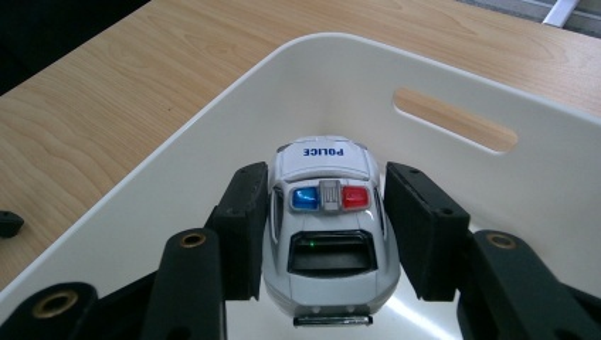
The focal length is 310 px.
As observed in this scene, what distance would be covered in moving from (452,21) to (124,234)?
14.05 inches

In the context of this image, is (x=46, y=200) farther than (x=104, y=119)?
No

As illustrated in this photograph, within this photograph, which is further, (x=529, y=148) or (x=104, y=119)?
(x=104, y=119)

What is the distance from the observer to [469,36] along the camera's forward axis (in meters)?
0.309

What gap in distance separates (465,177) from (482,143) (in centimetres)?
6.5

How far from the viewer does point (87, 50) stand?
0.359 m

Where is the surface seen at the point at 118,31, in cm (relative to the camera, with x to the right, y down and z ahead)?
(-22.2, -16.8, 37.4)

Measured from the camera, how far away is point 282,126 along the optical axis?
0.214 metres

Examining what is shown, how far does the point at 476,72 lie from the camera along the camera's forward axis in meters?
0.282

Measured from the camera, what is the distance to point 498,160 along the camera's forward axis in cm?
17.3

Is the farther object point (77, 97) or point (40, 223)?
point (77, 97)

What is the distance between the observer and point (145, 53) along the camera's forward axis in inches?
13.60

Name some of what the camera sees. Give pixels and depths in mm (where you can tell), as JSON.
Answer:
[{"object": "white plastic bin", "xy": [213, 133], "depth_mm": 167}, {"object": "white toy police car", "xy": [326, 176]}]

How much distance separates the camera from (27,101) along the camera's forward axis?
0.321 metres

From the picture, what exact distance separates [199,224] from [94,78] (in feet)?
0.826

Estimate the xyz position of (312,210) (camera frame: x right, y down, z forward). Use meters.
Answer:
(0.003, 0.011, 0.085)

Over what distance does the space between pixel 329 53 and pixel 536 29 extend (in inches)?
10.13

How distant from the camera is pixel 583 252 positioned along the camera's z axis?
16.1 cm
